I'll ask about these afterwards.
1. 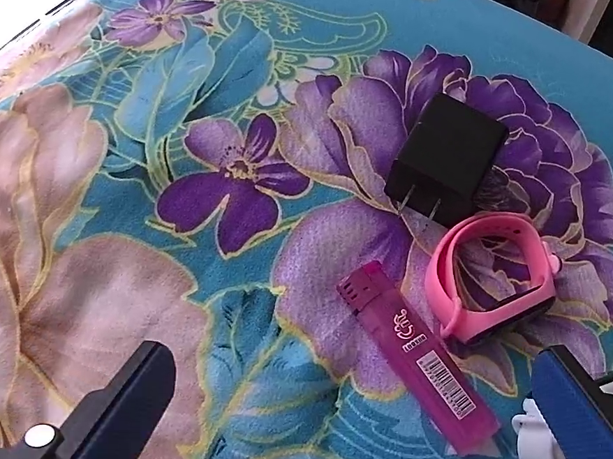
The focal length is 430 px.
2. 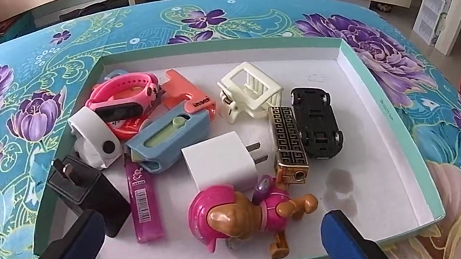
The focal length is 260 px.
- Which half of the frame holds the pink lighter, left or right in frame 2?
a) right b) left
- b)
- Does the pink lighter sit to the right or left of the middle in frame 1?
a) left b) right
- b)
